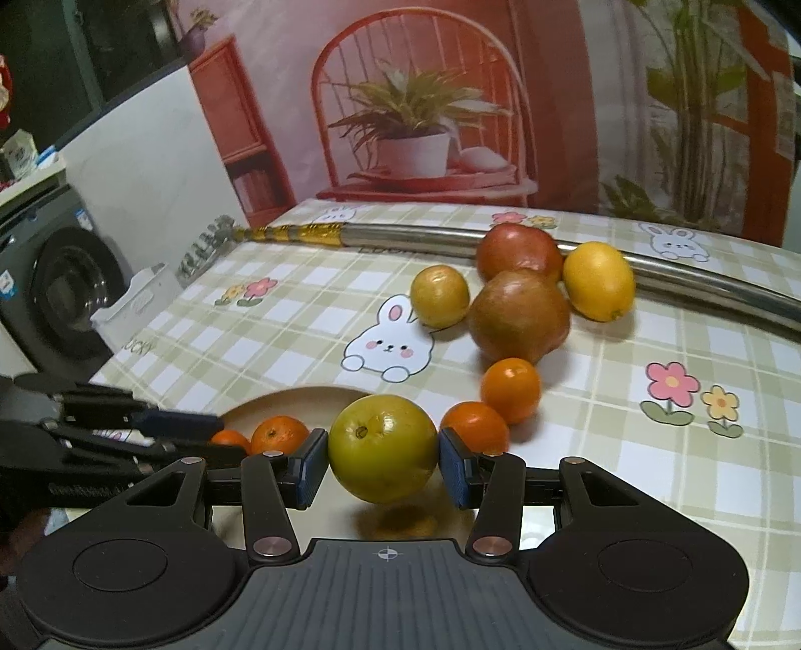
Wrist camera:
3D distance between the long steel pole at pixel <701, 284> and the yellow-green fruit at pixel <383, 448>: 29.0 cm
far object the long steel pole at pixel <701, 284> vs the yellow-green fruit at pixel <383, 448>: the long steel pole
width of the yellow-green fruit at pixel <383, 448>: 3.9 cm
